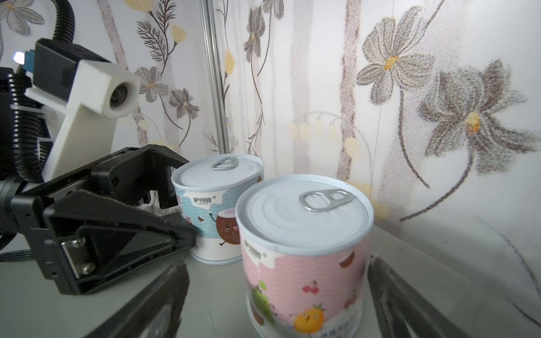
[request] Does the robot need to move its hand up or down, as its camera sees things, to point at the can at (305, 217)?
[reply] Up
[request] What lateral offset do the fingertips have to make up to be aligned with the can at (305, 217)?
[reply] 1.6 cm to the right
